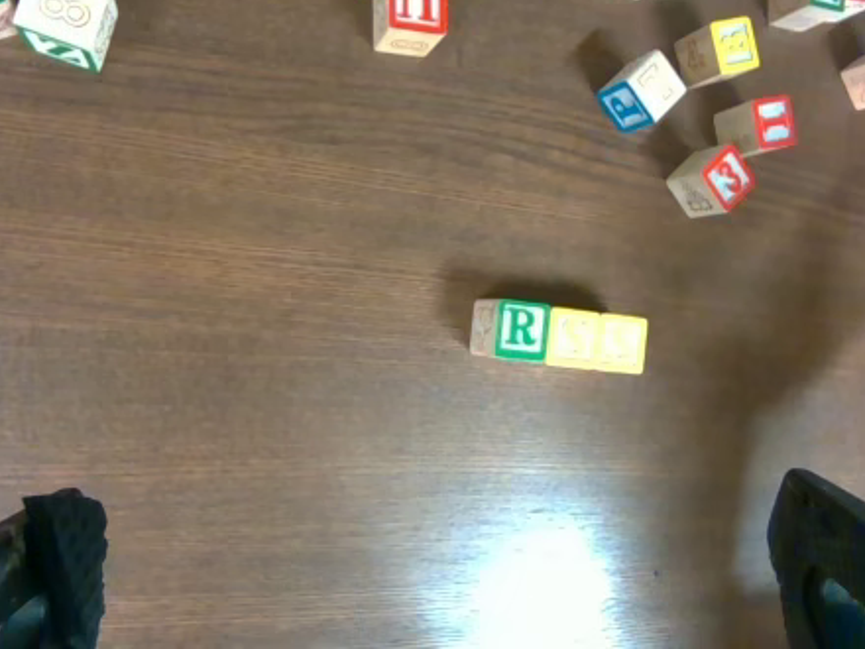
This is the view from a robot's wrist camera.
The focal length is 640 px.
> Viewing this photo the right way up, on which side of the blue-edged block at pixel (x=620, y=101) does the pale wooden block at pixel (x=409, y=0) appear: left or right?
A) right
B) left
B) left
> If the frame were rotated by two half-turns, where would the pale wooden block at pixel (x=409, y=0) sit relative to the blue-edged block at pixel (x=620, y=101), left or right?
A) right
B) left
B) left
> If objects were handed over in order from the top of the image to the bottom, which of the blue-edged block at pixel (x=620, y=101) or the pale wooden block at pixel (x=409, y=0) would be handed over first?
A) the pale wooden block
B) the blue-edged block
A) the pale wooden block
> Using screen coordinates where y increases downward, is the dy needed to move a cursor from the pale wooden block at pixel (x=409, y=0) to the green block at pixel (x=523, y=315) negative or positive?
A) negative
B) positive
B) positive
